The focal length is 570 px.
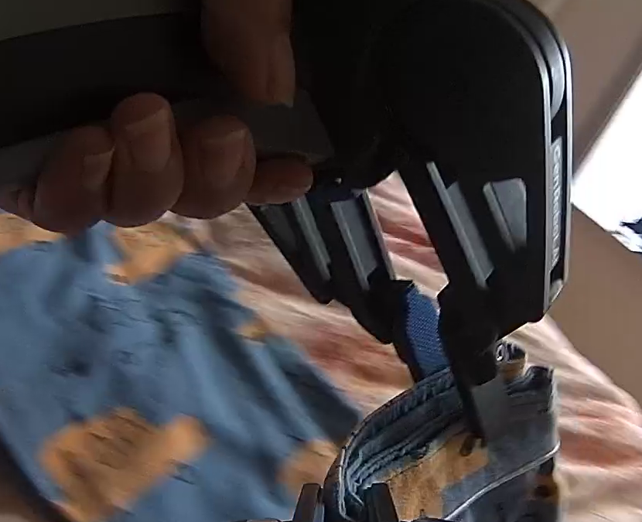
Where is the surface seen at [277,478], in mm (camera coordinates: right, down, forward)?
(-21, 99, 252)

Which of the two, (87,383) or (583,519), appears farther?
(583,519)

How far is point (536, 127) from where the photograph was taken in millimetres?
116

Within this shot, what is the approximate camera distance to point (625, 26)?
4.976ft

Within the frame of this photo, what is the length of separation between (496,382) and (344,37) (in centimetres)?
10.9

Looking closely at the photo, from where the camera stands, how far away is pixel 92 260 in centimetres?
33.7

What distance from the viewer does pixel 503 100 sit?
0.383 ft

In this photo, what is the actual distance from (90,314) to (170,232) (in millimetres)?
126

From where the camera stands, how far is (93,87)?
3.94 inches

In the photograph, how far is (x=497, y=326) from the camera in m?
0.160

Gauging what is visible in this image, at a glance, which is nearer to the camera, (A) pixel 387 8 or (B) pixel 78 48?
(B) pixel 78 48

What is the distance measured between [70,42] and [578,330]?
66.33 inches

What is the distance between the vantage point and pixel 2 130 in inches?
3.59

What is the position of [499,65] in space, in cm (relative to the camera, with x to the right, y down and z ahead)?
(3.6, -4.2, 11.3)

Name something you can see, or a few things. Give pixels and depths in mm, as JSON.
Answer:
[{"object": "blue pants", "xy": [123, 384], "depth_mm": 260}]

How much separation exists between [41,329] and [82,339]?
0.023 metres

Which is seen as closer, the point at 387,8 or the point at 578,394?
the point at 387,8

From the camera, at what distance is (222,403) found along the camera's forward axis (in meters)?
0.278
